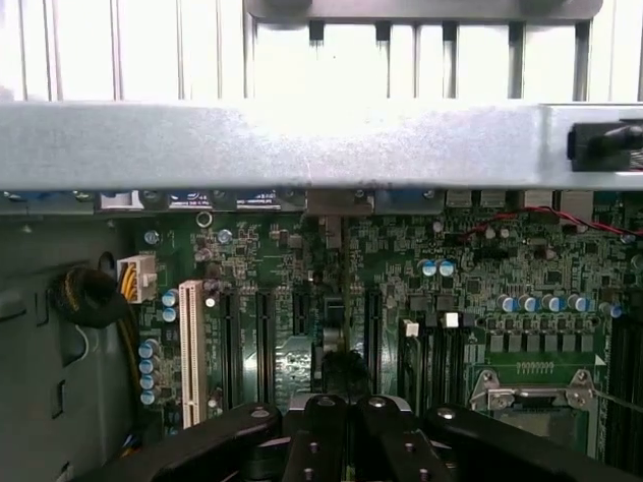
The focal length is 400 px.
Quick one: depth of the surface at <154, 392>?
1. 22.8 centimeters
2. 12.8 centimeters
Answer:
1
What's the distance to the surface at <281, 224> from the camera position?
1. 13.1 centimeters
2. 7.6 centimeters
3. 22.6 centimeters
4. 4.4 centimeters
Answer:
3
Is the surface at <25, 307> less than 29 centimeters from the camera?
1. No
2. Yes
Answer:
2
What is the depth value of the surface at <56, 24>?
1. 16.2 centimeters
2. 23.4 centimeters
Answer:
2
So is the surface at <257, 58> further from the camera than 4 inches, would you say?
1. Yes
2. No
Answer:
1
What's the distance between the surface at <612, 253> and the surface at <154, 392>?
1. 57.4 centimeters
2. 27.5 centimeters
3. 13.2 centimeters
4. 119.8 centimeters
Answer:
2
